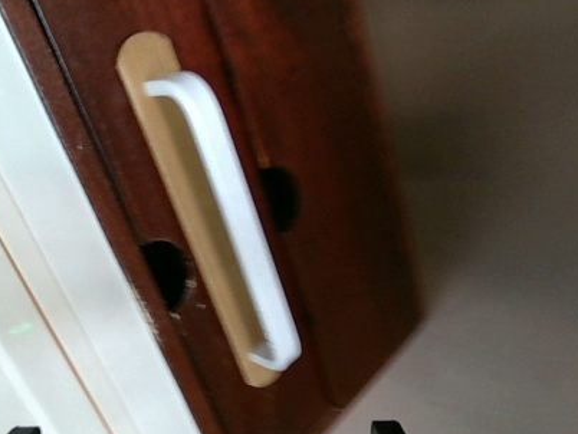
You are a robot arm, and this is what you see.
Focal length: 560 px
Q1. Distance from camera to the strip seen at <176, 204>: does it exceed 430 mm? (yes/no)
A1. No

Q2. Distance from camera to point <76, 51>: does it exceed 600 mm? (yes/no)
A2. No

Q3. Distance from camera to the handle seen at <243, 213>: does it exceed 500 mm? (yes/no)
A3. No

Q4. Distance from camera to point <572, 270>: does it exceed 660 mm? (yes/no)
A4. No

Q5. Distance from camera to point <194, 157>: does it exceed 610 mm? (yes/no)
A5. No

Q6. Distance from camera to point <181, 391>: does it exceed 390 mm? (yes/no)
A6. No

